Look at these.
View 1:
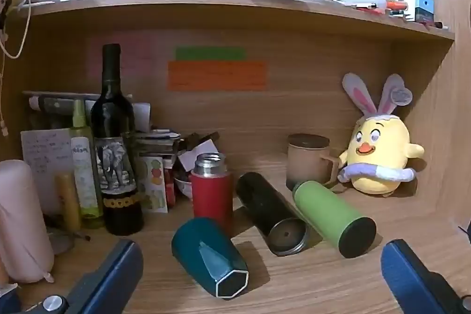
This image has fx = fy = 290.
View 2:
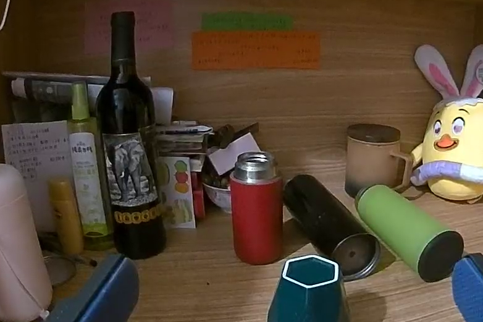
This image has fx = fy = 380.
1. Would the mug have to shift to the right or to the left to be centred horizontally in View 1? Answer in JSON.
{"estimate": "left"}
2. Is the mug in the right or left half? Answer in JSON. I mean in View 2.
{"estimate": "right"}
